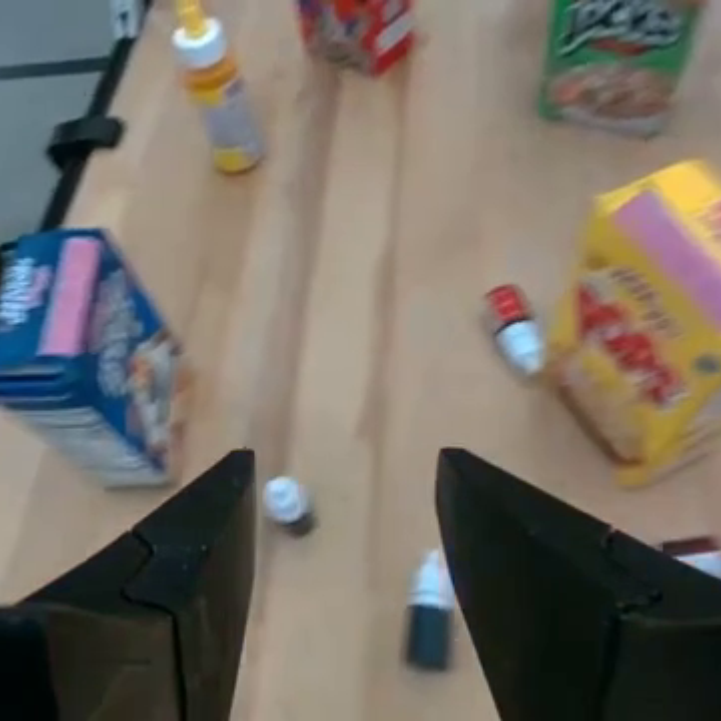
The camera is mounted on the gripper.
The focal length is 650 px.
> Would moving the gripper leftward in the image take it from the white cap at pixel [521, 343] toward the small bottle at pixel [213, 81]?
Yes.
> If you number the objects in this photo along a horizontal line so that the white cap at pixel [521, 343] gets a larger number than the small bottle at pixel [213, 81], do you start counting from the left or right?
Left.
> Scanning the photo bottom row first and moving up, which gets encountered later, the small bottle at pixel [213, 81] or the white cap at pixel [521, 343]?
The small bottle.
